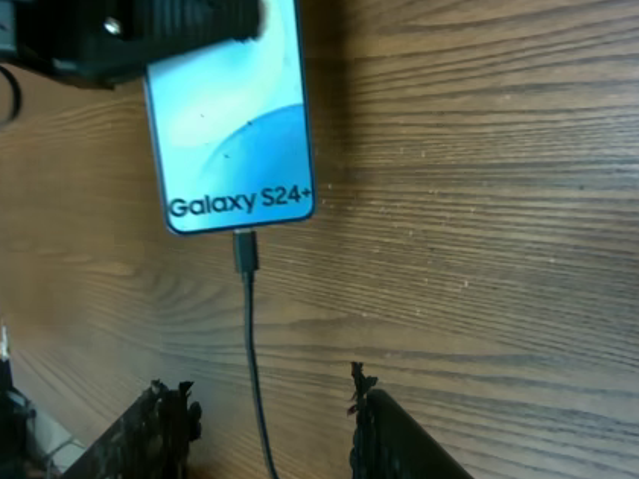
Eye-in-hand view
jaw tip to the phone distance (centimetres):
17.2
